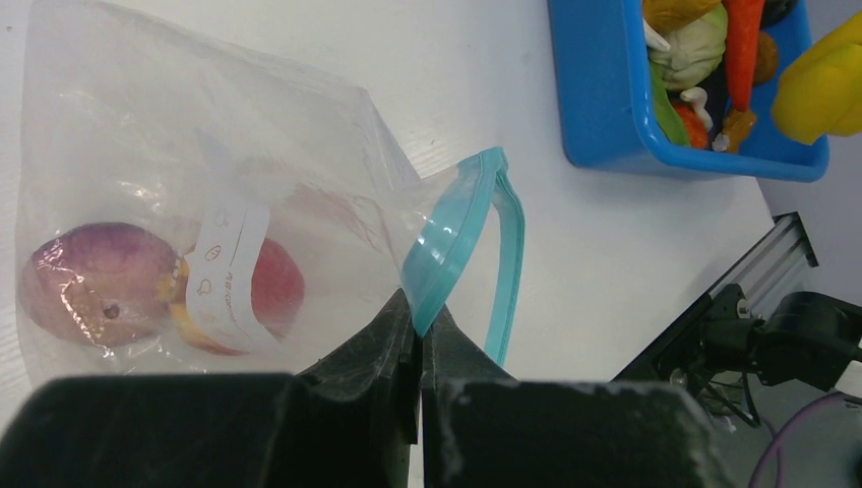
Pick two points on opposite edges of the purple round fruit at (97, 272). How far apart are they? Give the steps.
True size: about 7.8 cm
Opposite edges: (89, 343), (104, 223)
Apparent size = sqrt((104 - 89)^2 + (343 - 223)^2) = 121 px
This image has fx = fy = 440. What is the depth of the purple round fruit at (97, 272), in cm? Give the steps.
Depth = focal length * true size / apparent size = 440 * 7.8 / 121 = 28.4 cm
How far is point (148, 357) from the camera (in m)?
0.293
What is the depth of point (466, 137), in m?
0.424
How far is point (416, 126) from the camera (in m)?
0.400
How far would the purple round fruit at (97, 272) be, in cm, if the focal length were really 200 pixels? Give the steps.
Depth = focal length * true size / apparent size = 200 * 7.8 / 121 = 12.9 cm
